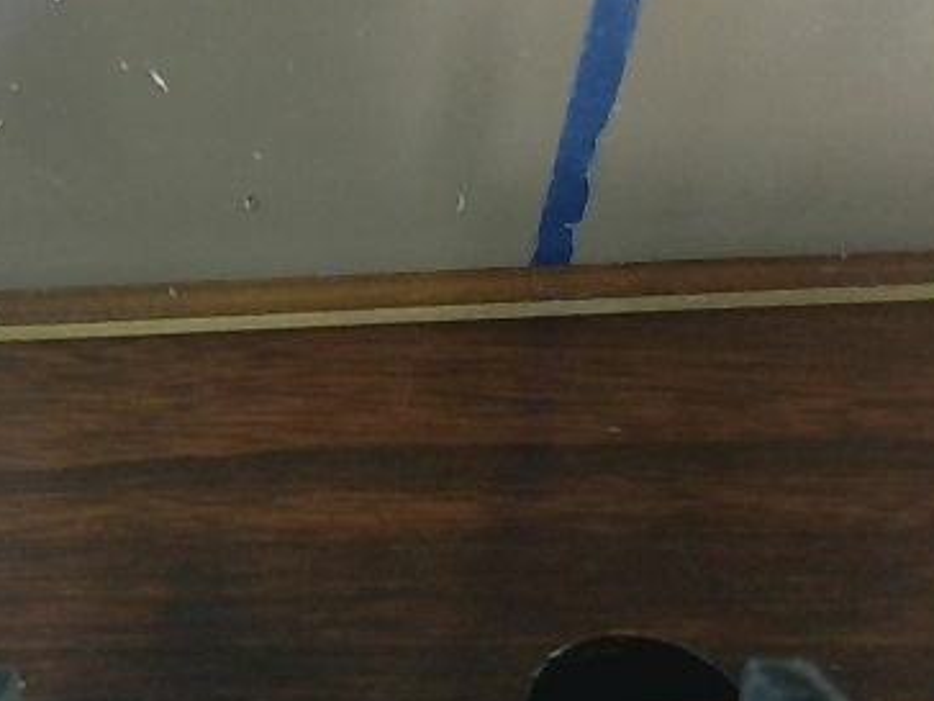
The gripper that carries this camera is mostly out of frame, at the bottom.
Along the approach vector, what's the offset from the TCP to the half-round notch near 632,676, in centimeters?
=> 4.5
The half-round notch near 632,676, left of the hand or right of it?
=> right
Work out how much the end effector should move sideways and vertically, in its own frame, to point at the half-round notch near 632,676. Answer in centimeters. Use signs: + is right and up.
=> 4.6, -2.1
